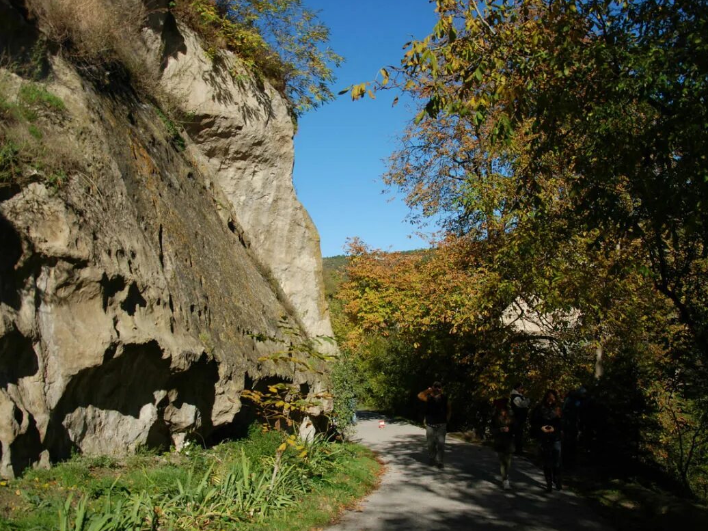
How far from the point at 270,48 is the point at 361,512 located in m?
12.8

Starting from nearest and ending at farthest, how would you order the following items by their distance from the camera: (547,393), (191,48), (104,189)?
(104,189) → (547,393) → (191,48)

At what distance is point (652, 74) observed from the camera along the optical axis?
746cm

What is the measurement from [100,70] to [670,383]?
38.0ft

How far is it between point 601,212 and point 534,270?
239 inches

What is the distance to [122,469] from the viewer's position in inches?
289

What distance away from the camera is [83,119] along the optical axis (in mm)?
8457

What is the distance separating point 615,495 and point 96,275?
8315 millimetres

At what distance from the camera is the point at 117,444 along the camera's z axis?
791 centimetres

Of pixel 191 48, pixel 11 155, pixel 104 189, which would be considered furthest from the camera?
pixel 191 48

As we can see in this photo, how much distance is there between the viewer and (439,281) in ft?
58.6

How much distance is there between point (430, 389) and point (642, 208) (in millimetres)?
6012

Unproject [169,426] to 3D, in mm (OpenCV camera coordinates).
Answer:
(-2456, 2151, 8870)

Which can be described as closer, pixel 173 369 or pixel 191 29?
pixel 173 369

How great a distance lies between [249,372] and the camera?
1025 centimetres

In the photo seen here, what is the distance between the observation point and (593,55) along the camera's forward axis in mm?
8038

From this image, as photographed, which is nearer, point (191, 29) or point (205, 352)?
point (205, 352)

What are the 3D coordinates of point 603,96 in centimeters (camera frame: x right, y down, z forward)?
(320, -217, 866)

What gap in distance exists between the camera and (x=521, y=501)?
32.2ft

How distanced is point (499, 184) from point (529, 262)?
2429 millimetres

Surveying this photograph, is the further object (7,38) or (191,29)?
(191,29)

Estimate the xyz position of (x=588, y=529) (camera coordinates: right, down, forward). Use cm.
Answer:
(287, 324, 822)

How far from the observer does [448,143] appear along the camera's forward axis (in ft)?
68.5
